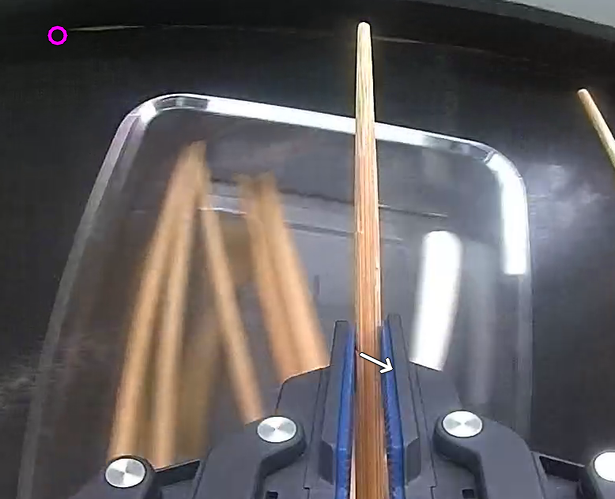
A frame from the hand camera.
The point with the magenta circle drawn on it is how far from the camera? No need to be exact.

Roughly 38 centimeters.

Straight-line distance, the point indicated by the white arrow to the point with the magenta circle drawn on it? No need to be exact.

44 centimeters or so.

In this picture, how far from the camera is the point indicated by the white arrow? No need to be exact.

I'd say 10 centimeters.

